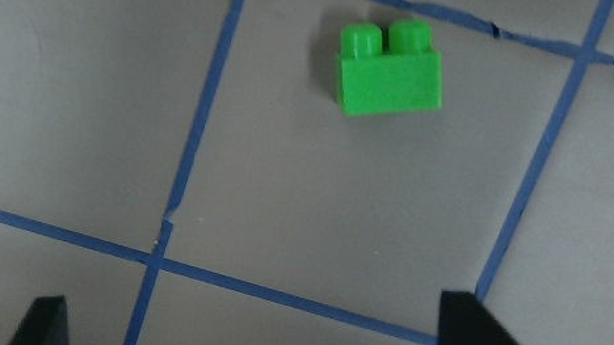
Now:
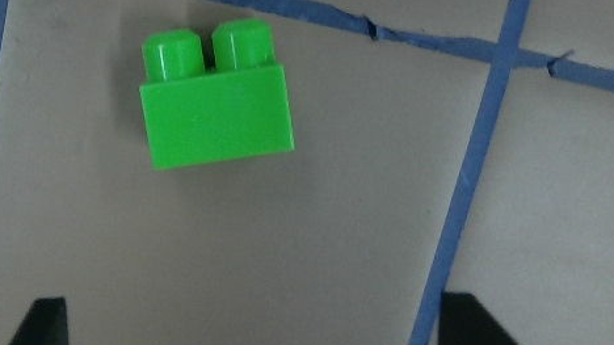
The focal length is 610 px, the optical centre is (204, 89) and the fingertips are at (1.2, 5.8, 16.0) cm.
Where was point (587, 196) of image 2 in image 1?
out of view
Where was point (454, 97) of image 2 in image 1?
[546, 81]
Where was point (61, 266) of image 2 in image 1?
[259, 176]
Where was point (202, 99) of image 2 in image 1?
[383, 71]
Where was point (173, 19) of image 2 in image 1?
[358, 15]
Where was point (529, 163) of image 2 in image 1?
[593, 129]
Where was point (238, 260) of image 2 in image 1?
[383, 181]
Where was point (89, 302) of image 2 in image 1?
[276, 203]
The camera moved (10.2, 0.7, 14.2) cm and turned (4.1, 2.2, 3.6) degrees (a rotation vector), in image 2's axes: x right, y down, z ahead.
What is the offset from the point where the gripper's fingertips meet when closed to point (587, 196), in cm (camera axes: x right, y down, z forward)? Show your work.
In image 1: out of view, so can't triangulate
Estimated depth ≈ 29.9 cm
Right of the camera = (x − centre x) × depth ÷ focal length = (587 − 204) × 29.9 ÷ 610 = 18.8 cm
Down from the camera = (y − centre y) × depth ÷ focal length = (196 − 89) × 29.9 ÷ 610 = 5.2 cm
Offset = (right, down, depth) − fingertips = (18.8, 5.2, 29.9) − (1.2, 5.8, 16.0) = (17.6, -0.6, 13.9) cm
If I closed now, would that point be between the fingertips? no
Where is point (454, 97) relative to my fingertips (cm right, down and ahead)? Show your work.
In image 1: (546, 81)
Lens distortion: small
Corrected for the turn = (546, 81) rotated by (-4.1, -2.2, -3.6) degrees = (516, 104)
Shift in x = 516 − 454 = 62 px
Pixels from centre = 516 − 204 = 312 px
Depth = (focal length × move right − pixels from centre × move ahead) ÷ shift = (610 × 10.2 − 312 × 14.2) ÷ 62 = (6222 − 4430.4) ÷ 62 = 1791.6 ÷ 62 = 28.9 cm
Right of the camera = (x − centre x) × depth ÷ focal length = (454 − 204) × 28.9 ÷ 610 = 11.8 cm
Down from the camera = (y − centre y) × depth ÷ focal length = (97 − 89) × 28.9 ÷ 610 = 0.4 cm
Offset = (right, down, depth) − fingertips = (11.8, 0.4, 28.9) − (1.2, 5.8, 16.0) = (10.6, -5.4, 12.9) cm
If I closed now, would that point be between the fingertips? no
